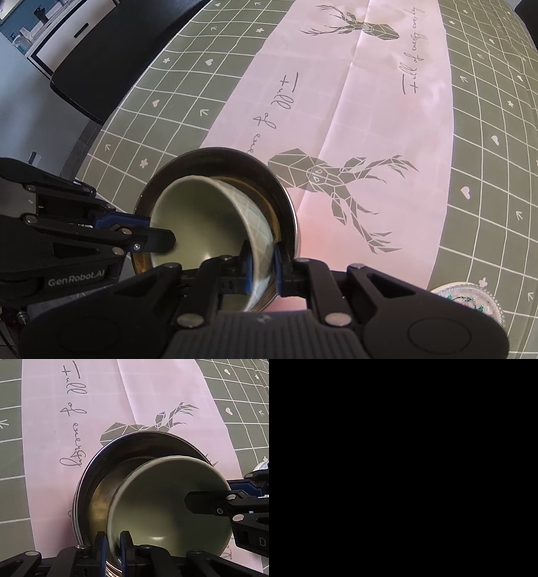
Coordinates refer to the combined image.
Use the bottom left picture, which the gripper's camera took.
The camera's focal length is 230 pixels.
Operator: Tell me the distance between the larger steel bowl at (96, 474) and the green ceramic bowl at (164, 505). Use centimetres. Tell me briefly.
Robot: Looks like 5.9 centimetres.
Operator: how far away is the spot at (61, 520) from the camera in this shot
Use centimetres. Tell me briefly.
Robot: Somewhere near 23.5 centimetres.
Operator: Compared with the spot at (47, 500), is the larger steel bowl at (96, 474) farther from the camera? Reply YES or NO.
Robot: NO
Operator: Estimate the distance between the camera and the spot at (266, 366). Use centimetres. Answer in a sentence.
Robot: It's roughly 49.7 centimetres from the lens.
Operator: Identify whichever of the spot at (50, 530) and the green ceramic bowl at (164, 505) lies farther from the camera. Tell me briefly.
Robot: The spot at (50, 530).
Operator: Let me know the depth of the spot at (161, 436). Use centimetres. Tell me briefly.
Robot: Roughly 18.6 centimetres.
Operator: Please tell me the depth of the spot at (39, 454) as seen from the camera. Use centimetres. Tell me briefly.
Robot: Looks like 25.1 centimetres.
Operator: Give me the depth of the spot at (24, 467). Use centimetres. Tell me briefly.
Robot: Roughly 24.0 centimetres from the viewpoint.
